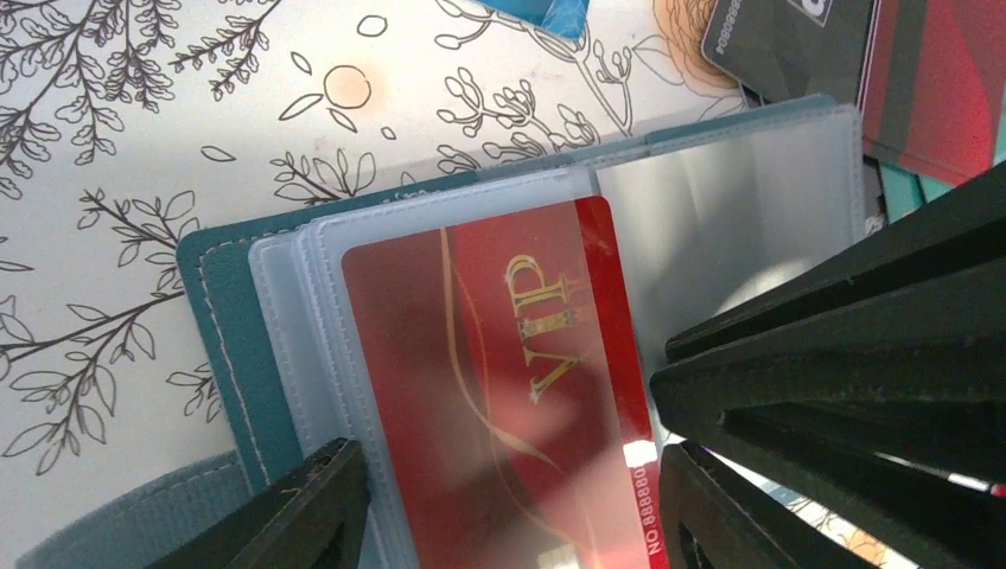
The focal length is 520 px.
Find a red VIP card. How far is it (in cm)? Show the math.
Pixel: (490, 302)
Edges: (386, 433), (641, 380)
Size in pixels = sqrt((641 - 386)^2 + (433 - 380)^2) = 260 px
Actual size: about 5.3 cm
Depth = focal length * actual size / size in pixels = 520 * 5.3 / 260 = 10.6 cm
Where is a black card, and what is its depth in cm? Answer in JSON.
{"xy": [787, 44], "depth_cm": 13.7}
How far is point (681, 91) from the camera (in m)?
0.129
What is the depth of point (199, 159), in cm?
9.4
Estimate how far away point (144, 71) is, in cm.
9.1
